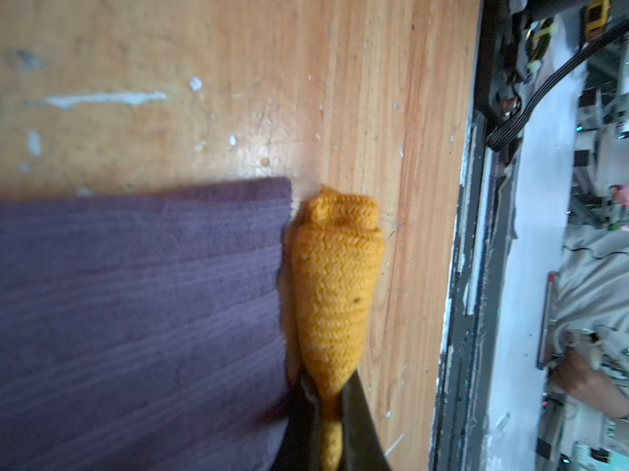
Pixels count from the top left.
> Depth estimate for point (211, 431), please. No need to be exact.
8 cm.
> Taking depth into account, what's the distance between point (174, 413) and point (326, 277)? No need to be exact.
5 cm.
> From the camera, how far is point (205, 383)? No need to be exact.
7 cm.
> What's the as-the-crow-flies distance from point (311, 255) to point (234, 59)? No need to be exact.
6 cm.
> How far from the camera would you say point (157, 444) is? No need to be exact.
7 cm.
